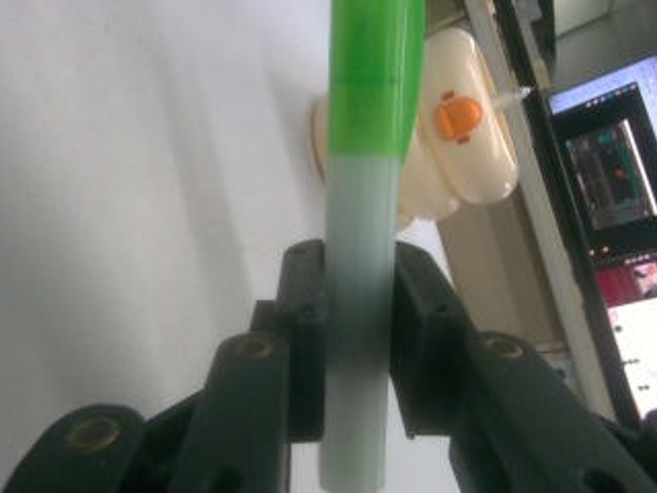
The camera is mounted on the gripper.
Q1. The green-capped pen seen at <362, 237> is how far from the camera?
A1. roughly 0.081 metres

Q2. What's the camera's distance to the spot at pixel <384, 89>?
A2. roughly 0.077 metres

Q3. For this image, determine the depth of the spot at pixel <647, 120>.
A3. roughly 2.386 metres

